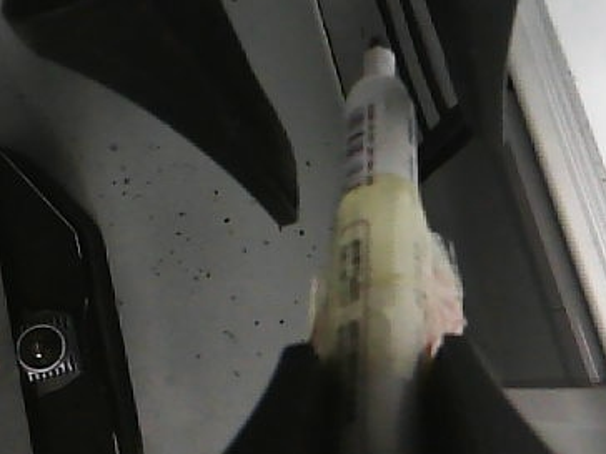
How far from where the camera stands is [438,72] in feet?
1.526

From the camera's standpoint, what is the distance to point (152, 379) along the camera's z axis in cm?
106.3

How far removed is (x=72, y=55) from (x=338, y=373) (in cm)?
6.0

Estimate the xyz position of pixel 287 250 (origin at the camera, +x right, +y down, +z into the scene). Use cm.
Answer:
(-2.1, 3.2, 111.6)

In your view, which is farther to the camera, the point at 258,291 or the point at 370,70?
the point at 258,291

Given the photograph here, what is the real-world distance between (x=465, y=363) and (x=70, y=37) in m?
0.071

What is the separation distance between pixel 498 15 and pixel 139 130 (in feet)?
3.399

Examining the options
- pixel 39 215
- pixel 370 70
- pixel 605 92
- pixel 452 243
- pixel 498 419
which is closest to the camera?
pixel 498 419

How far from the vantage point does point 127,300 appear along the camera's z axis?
1079mm

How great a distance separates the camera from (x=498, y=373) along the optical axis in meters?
0.538

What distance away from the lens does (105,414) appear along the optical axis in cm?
94.2

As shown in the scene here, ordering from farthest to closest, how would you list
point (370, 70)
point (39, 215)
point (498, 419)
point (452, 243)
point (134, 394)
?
point (134, 394) > point (39, 215) > point (452, 243) > point (370, 70) > point (498, 419)

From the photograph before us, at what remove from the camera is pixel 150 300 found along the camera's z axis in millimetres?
1083

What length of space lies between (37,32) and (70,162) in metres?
1.036

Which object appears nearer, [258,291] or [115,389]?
[115,389]

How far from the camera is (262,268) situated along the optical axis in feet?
3.634

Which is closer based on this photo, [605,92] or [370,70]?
[370,70]

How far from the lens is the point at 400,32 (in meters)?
0.507

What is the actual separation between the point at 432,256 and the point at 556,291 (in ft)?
0.962

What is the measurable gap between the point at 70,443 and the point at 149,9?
0.857 meters

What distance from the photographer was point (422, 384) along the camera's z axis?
0.100 meters

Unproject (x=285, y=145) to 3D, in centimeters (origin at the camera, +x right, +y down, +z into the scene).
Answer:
(-0.4, -1.7, 17.0)

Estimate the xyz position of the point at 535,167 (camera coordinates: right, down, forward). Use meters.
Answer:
(0.085, -0.022, 0.292)
